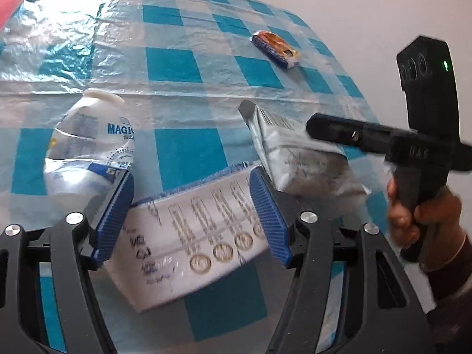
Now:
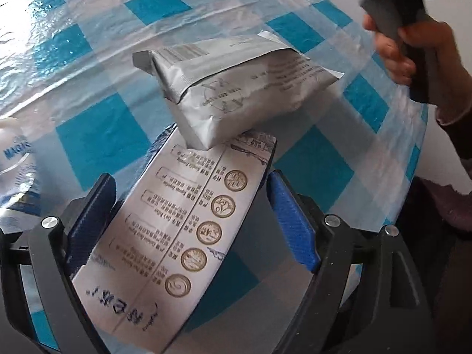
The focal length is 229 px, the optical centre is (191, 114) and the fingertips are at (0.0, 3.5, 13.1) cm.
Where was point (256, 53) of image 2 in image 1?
[324, 147]
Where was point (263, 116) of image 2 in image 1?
[314, 192]
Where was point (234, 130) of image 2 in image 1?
[296, 190]
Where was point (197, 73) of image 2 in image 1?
[286, 140]
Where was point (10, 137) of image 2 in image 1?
[118, 116]
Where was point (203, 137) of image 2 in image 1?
[279, 184]
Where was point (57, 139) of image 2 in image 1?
[152, 140]
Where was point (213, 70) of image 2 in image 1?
[296, 143]
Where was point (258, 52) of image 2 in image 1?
[326, 147]
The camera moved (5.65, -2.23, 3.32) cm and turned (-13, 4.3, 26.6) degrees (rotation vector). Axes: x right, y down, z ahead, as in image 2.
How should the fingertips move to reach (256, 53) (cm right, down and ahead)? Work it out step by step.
In image 1: (324, 147)
Lens distortion: too large to triangulate
Depth by eye ~ 13.5 cm
Right of the camera ~ 4.1 cm
Down from the camera ~ -3.8 cm
From the fingertips = (right, down, depth) - fingertips = (4.1, -3.8, 13.5) - (0.0, 3.5, 13.1) = (4.1, -7.3, 0.4) cm
Between the fingers? no
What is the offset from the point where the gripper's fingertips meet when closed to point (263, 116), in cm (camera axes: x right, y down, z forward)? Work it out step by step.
In image 1: (314, 192)
Lens distortion: too large to triangulate
Depth by eye ~ 12.3 cm
Right of the camera = (x - centre x) * depth / focal length = (263 - 191) * 12.3 / 229 = 3.9 cm
Down from the camera = (y - centre y) * depth / focal length = (116 - 114) * 12.3 / 229 = 0.1 cm
From the fingertips = (right, down, depth) - fingertips = (3.9, 0.1, 12.3) - (0.0, 3.5, 13.1) = (3.9, -3.4, -0.8) cm
Between the fingers? no
